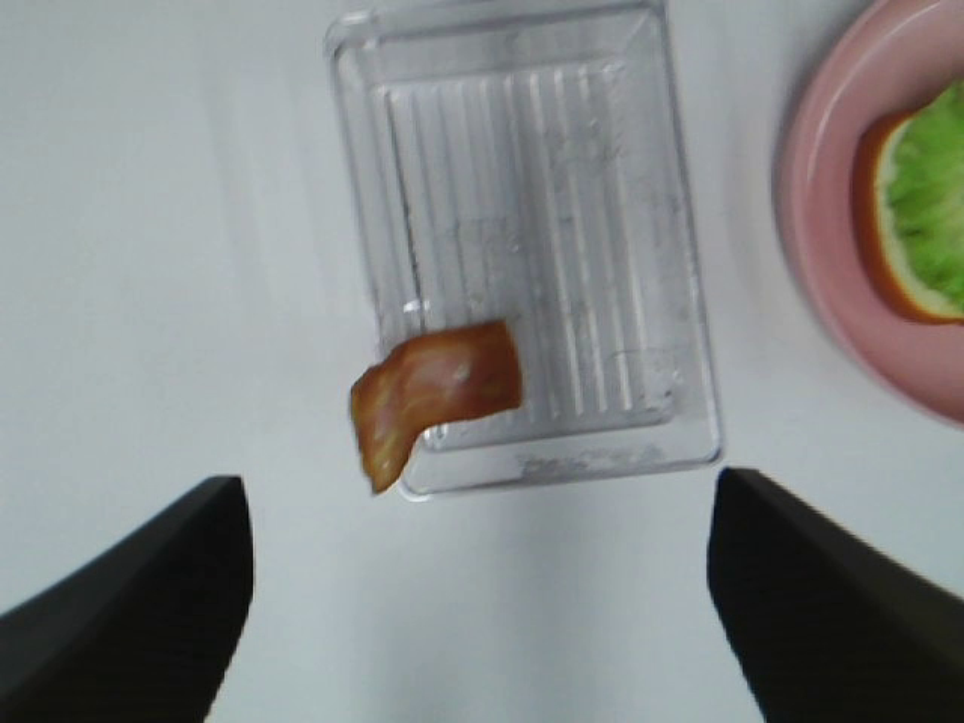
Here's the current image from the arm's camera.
Prompt: The slice at (909, 164) is to the right of the end effector, true?
Response: yes

Prompt: To line the hand up with the plate at (898, 56), how far left or right, and how far up or down (m)?
Response: right: 0.188 metres; up: 0.067 metres

Prompt: Compute the up-down displacement of the slice at (909, 164) from the gripper's pointing axis in the gripper frame. (Unit: m)
Response: up: 0.025 metres

Prompt: Would moving the gripper 0.5 metres in its pointing direction leave it still before the slice at (909, 164)?
Response: no

